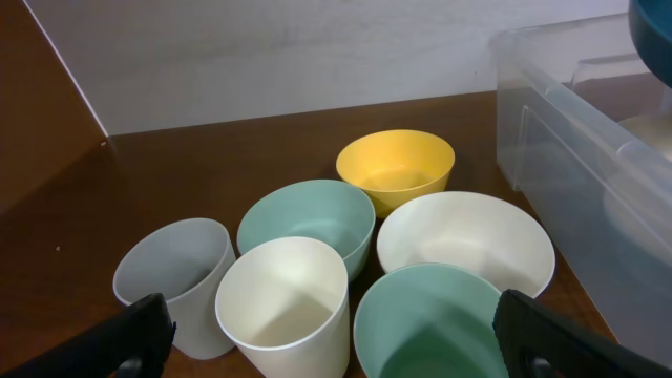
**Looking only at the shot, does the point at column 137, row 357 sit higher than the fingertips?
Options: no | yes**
no

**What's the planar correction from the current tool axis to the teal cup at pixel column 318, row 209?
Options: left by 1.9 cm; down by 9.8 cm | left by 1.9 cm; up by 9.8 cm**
left by 1.9 cm; down by 9.8 cm

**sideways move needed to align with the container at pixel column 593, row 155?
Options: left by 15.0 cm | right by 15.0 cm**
right by 15.0 cm

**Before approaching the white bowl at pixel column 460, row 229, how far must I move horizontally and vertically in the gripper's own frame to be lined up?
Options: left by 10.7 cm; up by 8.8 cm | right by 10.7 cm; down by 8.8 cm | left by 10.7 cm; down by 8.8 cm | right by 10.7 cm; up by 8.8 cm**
right by 10.7 cm; down by 8.8 cm

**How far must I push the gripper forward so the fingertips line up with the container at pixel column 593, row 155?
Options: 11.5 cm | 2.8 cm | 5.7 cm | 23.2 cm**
11.5 cm

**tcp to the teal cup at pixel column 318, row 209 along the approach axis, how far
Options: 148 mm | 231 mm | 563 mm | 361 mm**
231 mm

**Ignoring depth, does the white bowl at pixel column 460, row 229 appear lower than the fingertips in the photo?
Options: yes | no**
no

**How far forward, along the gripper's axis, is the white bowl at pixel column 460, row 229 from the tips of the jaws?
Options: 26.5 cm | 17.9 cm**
17.9 cm

